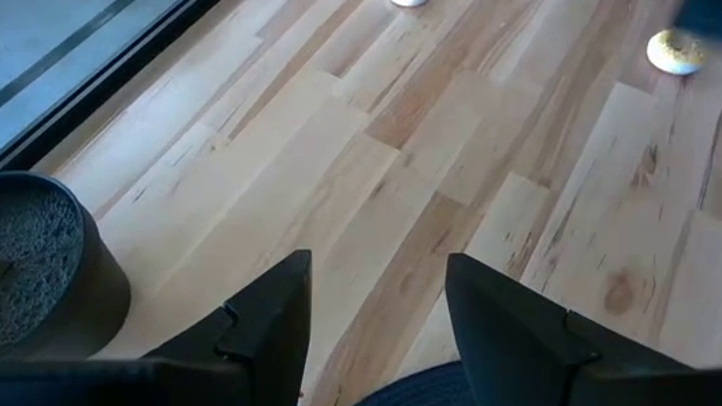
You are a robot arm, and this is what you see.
### Which one is less deep in the scene, the point at [283, 136] or the dark pot at [2, 269]?
That's the dark pot at [2, 269].

### So which is further, the point at [518, 78] or the point at [186, 320]?
I'd go with the point at [518, 78].

### What's the camera depth reading for the point at [487, 33]?
About 46.2 cm from the camera.

### Estimate the camera's range to the point at [123, 192].
About 37.8 cm.

### Estimate how far from the lens the point at [559, 171] is.
Somewhere near 38.1 cm.

